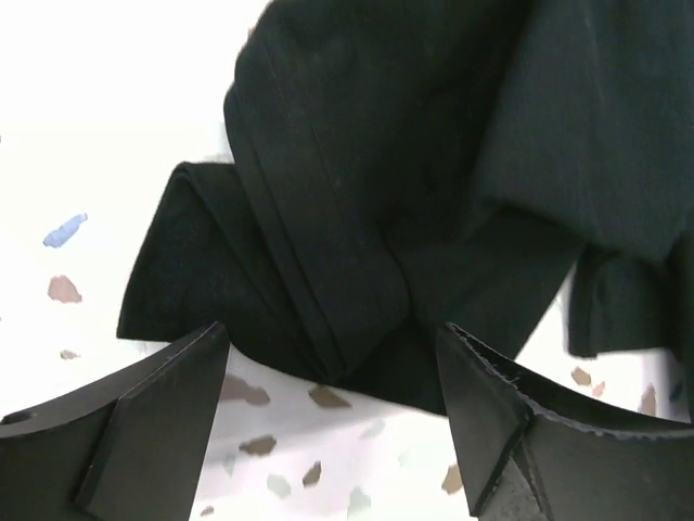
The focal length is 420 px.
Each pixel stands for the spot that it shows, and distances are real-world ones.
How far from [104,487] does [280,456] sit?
0.310 feet

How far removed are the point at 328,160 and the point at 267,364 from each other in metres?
0.076

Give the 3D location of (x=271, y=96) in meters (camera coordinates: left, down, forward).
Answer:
(0.025, -0.052, 0.129)

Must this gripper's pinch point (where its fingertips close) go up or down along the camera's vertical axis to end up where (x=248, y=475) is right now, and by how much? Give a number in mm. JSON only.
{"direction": "down", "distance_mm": 55}

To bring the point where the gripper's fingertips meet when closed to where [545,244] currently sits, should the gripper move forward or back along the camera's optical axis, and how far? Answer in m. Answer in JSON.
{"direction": "forward", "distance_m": 0.026}

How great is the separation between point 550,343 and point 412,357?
7.1cm

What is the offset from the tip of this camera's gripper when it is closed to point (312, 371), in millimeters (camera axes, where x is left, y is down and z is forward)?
(7, 16, 9)

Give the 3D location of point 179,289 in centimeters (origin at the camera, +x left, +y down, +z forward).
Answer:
(5.8, 0.8, 13.9)

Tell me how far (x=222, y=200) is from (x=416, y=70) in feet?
0.254

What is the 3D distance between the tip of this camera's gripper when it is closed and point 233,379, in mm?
40

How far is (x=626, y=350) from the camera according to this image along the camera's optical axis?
199 mm

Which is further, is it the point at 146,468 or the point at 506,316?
the point at 506,316

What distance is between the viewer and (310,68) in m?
0.131

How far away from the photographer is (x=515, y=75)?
123mm

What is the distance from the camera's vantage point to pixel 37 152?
133mm

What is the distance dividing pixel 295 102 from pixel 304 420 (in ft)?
0.376

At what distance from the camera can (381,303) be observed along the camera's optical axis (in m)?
0.150

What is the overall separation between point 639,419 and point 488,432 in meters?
0.032

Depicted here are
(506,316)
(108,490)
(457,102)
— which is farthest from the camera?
(506,316)

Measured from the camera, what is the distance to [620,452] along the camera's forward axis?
49 mm

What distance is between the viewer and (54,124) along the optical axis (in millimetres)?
134

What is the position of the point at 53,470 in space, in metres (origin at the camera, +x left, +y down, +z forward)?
(0.044, 0.030, 0.061)

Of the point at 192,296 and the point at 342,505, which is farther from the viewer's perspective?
the point at 342,505

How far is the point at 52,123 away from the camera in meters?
0.133

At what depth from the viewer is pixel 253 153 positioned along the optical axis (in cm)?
13.1

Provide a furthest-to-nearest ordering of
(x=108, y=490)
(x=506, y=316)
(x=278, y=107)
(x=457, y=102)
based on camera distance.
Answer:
(x=506, y=316)
(x=457, y=102)
(x=278, y=107)
(x=108, y=490)

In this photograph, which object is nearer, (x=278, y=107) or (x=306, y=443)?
(x=278, y=107)
